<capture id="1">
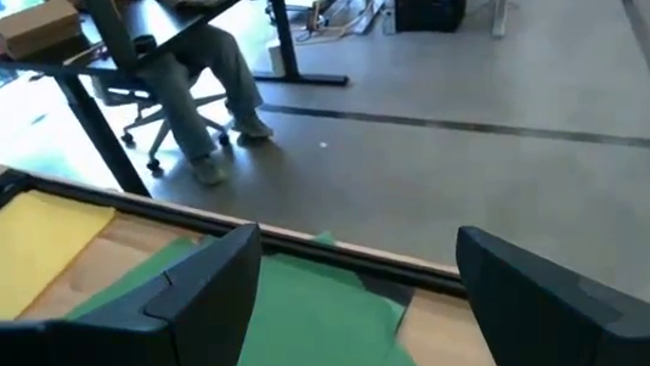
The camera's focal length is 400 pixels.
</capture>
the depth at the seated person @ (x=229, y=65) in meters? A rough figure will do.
About 1.7m
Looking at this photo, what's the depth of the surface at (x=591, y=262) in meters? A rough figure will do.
About 1.4m
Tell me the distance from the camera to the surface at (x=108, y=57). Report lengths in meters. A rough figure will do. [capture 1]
About 1.1m
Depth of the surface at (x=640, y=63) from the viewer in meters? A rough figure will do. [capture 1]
About 2.3m
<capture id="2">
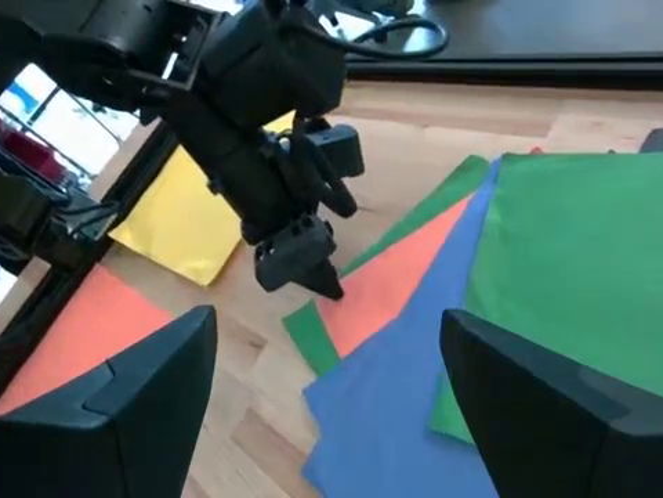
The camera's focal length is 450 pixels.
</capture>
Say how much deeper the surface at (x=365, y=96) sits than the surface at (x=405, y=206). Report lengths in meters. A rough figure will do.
About 0.1m
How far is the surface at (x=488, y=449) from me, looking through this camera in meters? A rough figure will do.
About 0.1m
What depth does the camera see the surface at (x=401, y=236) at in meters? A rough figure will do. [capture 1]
About 1.6m
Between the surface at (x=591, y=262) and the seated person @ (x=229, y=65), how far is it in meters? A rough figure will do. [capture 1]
About 1.6m
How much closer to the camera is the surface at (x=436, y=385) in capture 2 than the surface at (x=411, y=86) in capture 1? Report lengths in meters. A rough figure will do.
2.1m
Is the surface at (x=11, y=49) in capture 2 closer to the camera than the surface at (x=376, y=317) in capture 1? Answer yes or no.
Yes
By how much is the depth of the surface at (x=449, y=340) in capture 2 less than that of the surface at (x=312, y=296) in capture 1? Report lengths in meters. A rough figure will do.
0.4m
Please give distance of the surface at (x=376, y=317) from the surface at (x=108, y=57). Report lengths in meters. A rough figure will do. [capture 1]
About 1.0m
